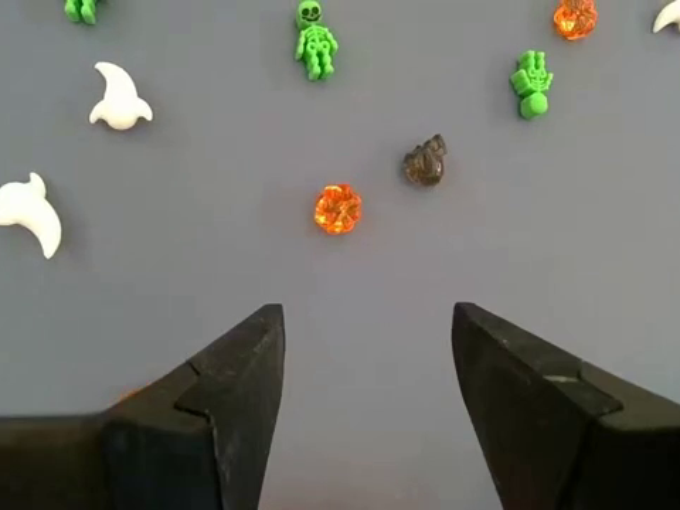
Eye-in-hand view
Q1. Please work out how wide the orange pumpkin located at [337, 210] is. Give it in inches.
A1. The orange pumpkin located at [337, 210]: about 0.9 in.

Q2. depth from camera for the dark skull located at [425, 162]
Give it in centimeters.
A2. About 22.3 cm from the camera.

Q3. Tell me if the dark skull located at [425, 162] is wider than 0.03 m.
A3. no

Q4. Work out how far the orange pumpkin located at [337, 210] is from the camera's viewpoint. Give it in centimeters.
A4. Estimated at 21.5 cm.

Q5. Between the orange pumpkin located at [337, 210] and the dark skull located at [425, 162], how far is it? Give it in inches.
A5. They're about 2.0 in apart.

